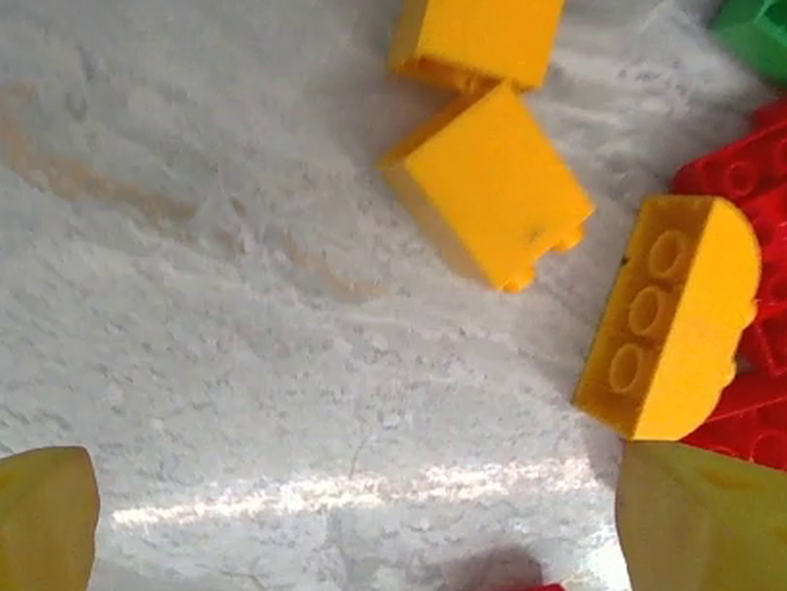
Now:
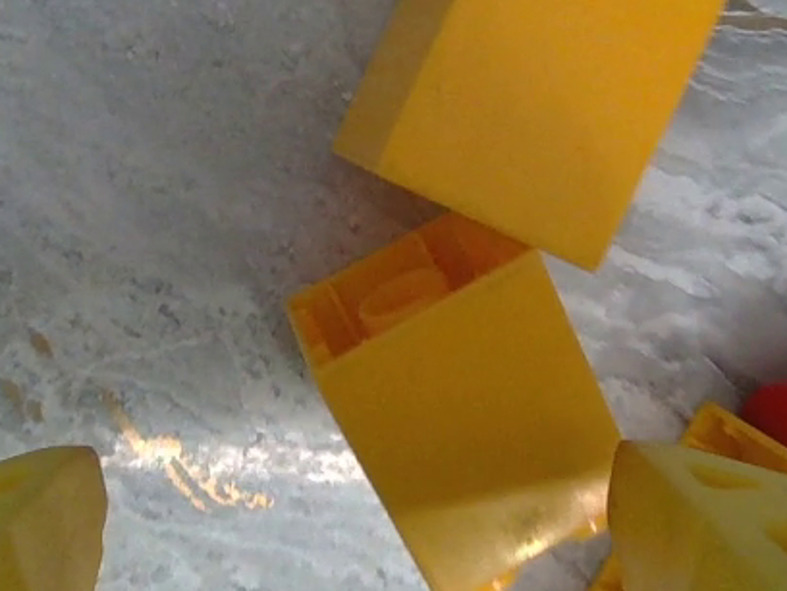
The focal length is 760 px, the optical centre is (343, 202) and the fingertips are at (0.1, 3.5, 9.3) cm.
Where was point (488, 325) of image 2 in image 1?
[490, 125]
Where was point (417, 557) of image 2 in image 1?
[477, 260]
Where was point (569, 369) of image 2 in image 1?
[542, 147]
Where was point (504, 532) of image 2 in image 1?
[522, 241]
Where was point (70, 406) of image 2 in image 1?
[260, 243]
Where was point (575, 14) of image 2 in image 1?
out of view
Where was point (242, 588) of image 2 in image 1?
[377, 350]
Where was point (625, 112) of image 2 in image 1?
[539, 5]
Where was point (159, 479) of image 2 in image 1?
[317, 283]
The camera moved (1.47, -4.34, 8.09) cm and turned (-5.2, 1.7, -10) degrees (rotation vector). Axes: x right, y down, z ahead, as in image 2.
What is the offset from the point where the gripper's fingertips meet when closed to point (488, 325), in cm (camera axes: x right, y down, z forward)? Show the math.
Same point in image 1: (490, 125)
Lens distortion: small
Corrected for the turn = (490, 125) rotated by (5.2, -1.7, 10) degrees = (486, 81)
Shift in y = 81 − 325 = -244 px
Pixels from centre = 81 − 202 = -121 px
Depth = (focal length × move down − pixels from centre × move ahead) / shift = (760 × (-4.34) − (-121) × 8.09) / (-244) = (-3298.4 − (-978.89)) / (-244) = -2319.51 / (-244) = 9.5 cm
Right of the camera = (x − centre x) × depth / focal length = (488 − 343) × 9.5 / 760 = 1.8 cm
Down from the camera = (y − centre y) × depth / focal length = (325 − 202) × 9.5 / 760 = 1.5 cm
Offset = (right, down, depth) − fingertips = (1.8, 1.5, 9.5) − (0.1, 3.5, 9.3) = (1.7, -2.0, 0.2) cm
If I closed now, would that point be between the fingertips? maybe
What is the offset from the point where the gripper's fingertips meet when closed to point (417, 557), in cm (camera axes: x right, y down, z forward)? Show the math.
Same point in image 1: (477, 260)
Lens distortion: small
Corrected for the turn = (477, 260) rotated by (5.2, -1.7, 10) degrees = (447, 211)
Shift in y = 211 − 557 = -346 px
Pixels from centre = 211 − 202 = 9 px
Depth = (focal length × move down − pixels from centre × move ahead) / shift = (760 × (-4.34) − 9 × 8.09) / (-346) = (-3298.4 − 72.81) / (-346) = -3371.21 / (-346) = 9.7 cm
Right of the camera = (x − centre x) × depth / focal length = (417 − 343) × 9.7 / 760 = 0.9 cm
Down from the camera = (y − centre y) × depth / focal length = (557 − 202) × 9.7 / 760 = 4.5 cm
Offset = (right, down, depth) − fingertips = (0.9, 4.5, 9.7) − (0.1, 3.5, 9.3) = (0.8, 1.0, 0.4) cm
If I closed now, would that point be between the fingertips? maybe
